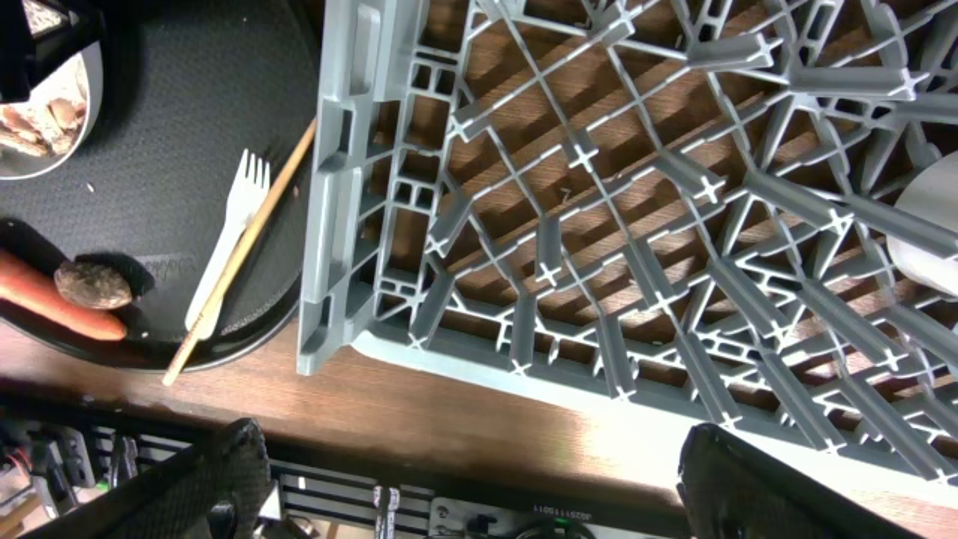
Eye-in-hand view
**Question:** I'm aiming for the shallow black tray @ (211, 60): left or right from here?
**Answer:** Left.

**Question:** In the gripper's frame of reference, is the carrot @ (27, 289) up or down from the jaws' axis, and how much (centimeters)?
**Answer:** 8.9 centimeters down.

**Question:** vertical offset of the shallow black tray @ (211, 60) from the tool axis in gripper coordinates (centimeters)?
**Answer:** 6.4 centimeters up.

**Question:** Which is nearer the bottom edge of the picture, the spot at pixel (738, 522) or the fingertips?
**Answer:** The spot at pixel (738, 522).

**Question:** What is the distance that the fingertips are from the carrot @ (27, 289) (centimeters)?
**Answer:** 41.7 centimeters.

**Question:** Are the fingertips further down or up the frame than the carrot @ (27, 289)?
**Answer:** Down.

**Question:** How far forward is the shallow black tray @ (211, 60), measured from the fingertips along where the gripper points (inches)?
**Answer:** 9.8 inches.

